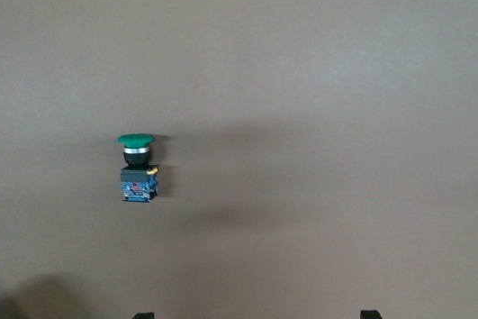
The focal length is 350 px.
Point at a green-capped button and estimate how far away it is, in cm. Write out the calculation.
Pixel: (130, 140)
Edge pixels: (118, 141), (152, 141)
Size in pixels = 152 − 118 = 34 px
Real size ≈ 3.7 cm
Distance = focal length × real size ÷ size in pixels = 350 × 3.7 ÷ 34 = 38.1 cm
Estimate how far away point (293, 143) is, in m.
0.42
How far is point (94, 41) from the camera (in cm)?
39.7
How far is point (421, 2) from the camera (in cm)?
37.2
